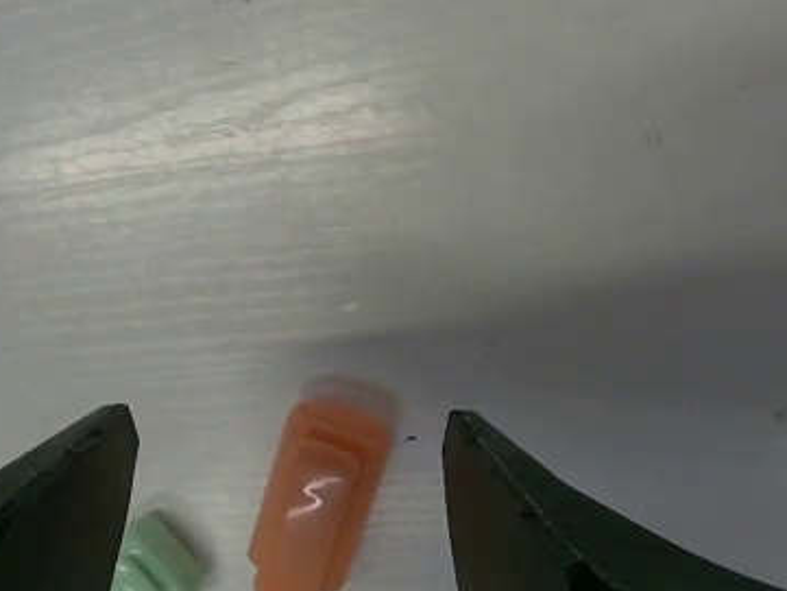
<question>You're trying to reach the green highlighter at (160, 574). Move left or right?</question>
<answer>left</answer>
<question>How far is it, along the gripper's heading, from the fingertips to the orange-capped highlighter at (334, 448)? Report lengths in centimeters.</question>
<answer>1.5</answer>
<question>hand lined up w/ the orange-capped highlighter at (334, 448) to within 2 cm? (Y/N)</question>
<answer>N</answer>
